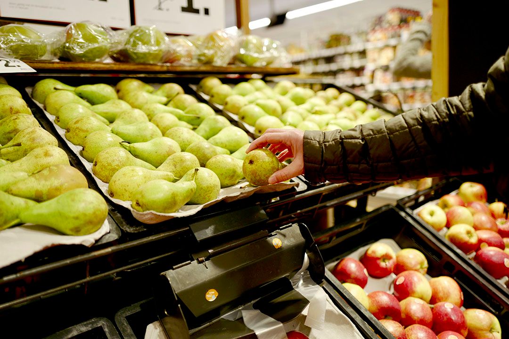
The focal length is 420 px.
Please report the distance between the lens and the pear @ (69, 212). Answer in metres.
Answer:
0.516
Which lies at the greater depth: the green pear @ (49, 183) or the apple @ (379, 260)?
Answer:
apple
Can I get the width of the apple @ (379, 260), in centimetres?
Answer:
7.5
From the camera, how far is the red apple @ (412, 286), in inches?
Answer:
32.6
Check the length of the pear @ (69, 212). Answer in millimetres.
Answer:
113
